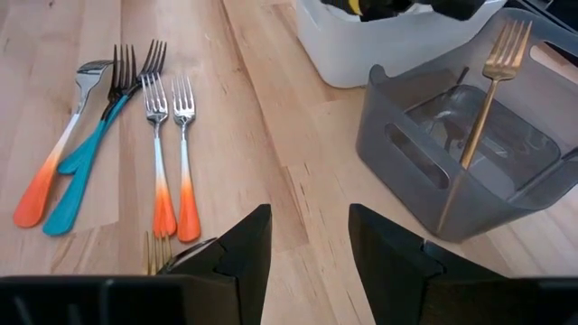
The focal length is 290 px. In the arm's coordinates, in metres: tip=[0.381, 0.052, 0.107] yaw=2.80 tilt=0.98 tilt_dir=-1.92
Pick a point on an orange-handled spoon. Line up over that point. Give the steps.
Orange-handled spoon: pixel (51, 171)
Spot straight below the gripper: (299, 289)
Error right in the image ≈ -0.208 m
Error up in the image ≈ 0.089 m
Image right, in the arm's axes = (cos(yaw), sin(yaw)) = (cos(2.80), sin(2.80)) = (-0.942, 0.335)
Image up, in the arm's axes = (-sin(yaw), cos(yaw)) = (-0.335, -0.942)
Move = error right × image right + error up × image up = -0.208 × (-0.942, 0.335) + 0.089 × (-0.335, -0.942) = (0.166, -0.154) m
New position = tip + move = (0.381, 0.052) + (0.166, -0.154) = (0.547, -0.102) m
Distance to move = √(0.166² + (-0.154)²) = 0.226 m
Already lined up (within 0.02 m)? 0.226 ≥ 0.02, so no
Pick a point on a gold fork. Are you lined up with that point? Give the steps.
Gold fork: pixel (501, 65)
Spot straight below the gripper: (299, 289)
Error right in the image ≈ 0.180 m
Error up in the image ≈ 0.172 m
Image right, in the arm's axes = (cos(yaw), sin(yaw)) = (cos(2.80), sin(2.80)) = (-0.942, 0.335)
Image up, in the arm's axes = (-sin(yaw), cos(yaw)) = (-0.335, -0.942)
Move = error right × image right + error up × image up = 0.180 × (-0.942, 0.335) + 0.172 × (-0.335, -0.942) = (-0.227, -0.102) m
New position = tip + move = (0.381, 0.052) + (-0.227, -0.102) = (0.154, -0.050) m
Distance to move = √((-0.227)² + (-0.102)²) = 0.249 m
Lined up (within 0.02 m)? 0.249 ≥ 0.02, so no
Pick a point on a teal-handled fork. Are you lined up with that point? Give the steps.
Teal-handled fork: pixel (95, 145)
Spot straight below the gripper: (299, 289)
Error right in the image ≈ -0.182 m
Error up in the image ≈ 0.119 m
Image right, in the arm's axes = (cos(yaw), sin(yaw)) = (cos(2.80), sin(2.80)) = (-0.942, 0.335)
Image up, in the arm's axes = (-sin(yaw), cos(yaw)) = (-0.335, -0.942)
Move = error right × image right + error up × image up = -0.182 × (-0.942, 0.335) + 0.119 × (-0.335, -0.942) = (0.132, -0.173) m
New position = tip + move = (0.381, 0.052) + (0.132, -0.173) = (0.513, -0.121) m
Distance to move = √(0.132² + (-0.173)²) = 0.218 m
Lined up (within 0.02 m)? 0.218 ≥ 0.02, so no
